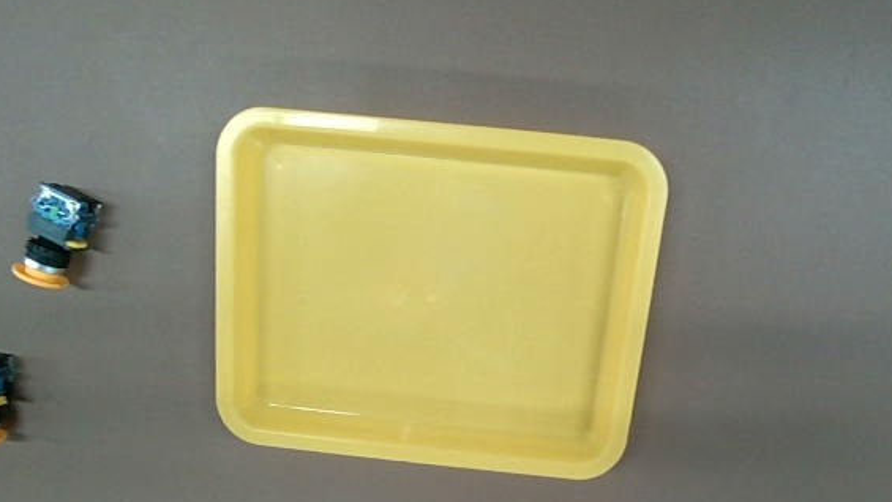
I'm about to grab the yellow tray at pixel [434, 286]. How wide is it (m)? about 0.333 m
